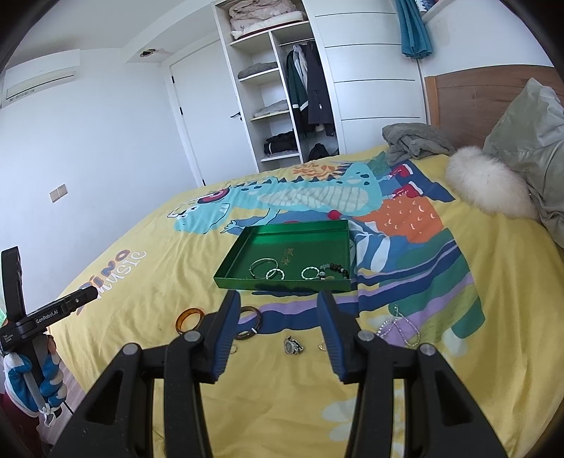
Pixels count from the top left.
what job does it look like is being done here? it looks like bracelets and other jewelry are being picked up off the bed and put into a green box.
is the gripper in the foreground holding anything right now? no, its black fingers are open and empty.
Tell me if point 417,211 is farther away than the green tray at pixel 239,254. no
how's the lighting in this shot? bright and even
